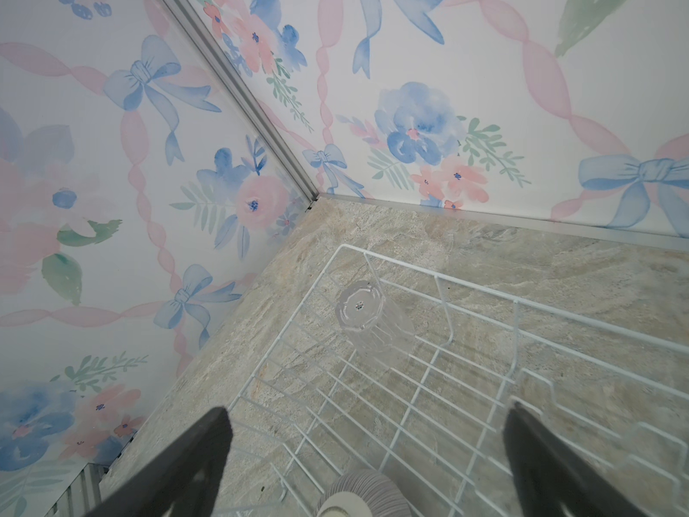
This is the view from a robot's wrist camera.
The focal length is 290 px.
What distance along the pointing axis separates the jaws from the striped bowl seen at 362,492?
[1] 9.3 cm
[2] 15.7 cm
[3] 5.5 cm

[1] 9.3 cm

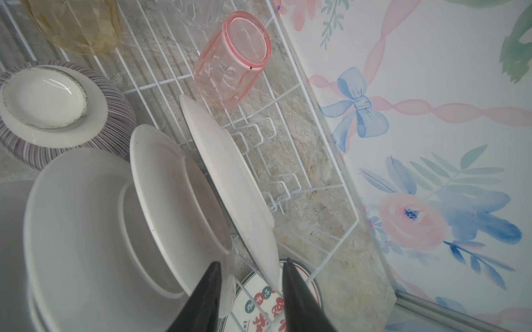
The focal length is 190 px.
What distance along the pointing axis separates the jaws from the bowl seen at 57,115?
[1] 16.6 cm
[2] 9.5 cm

[2] 9.5 cm

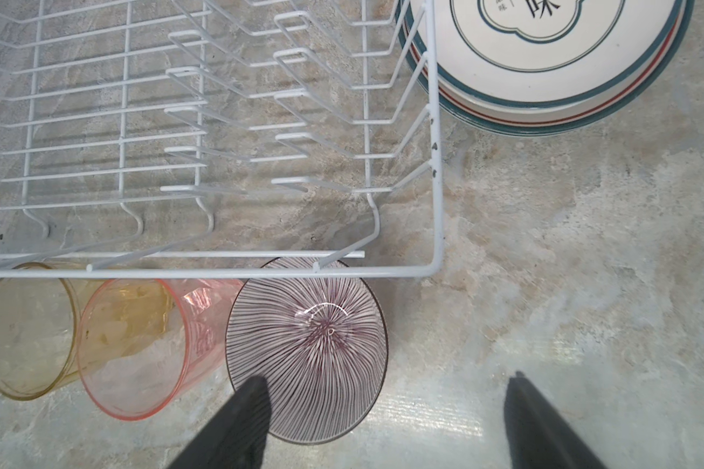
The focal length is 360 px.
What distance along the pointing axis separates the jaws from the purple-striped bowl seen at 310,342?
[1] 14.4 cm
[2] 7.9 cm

[1] 14.4 cm

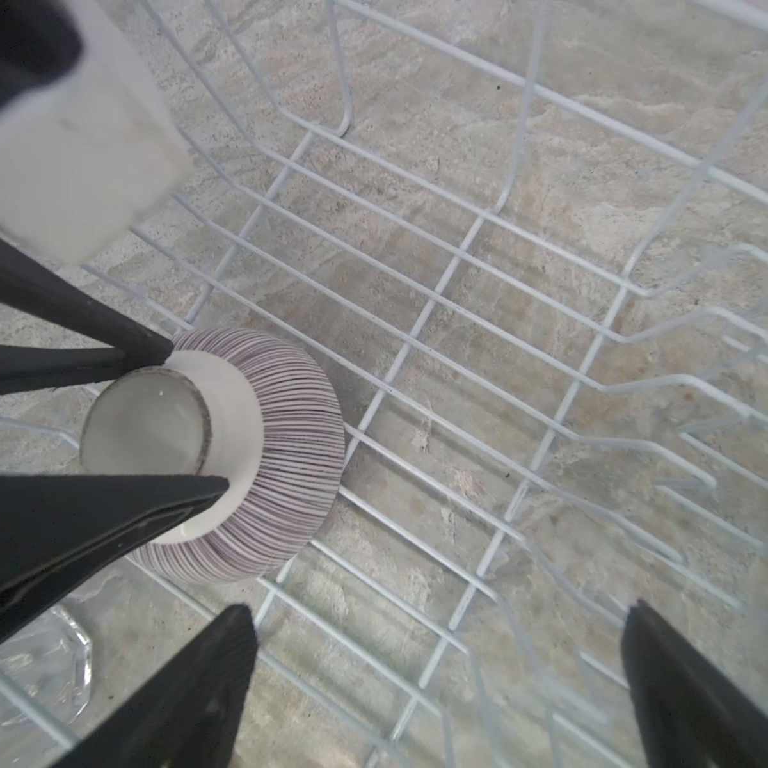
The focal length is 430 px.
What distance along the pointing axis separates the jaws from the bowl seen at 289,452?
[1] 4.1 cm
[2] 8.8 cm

[2] 8.8 cm

